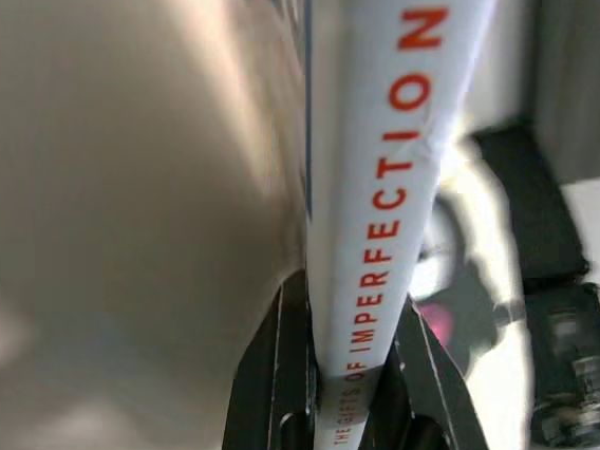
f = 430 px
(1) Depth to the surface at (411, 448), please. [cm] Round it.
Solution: 6
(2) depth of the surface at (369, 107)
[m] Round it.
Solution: 0.05
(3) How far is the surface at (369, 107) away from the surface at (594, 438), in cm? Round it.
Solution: 41
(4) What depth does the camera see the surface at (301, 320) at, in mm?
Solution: 75
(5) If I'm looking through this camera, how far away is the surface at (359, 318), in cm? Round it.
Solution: 6
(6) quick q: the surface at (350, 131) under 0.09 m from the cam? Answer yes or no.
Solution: Yes
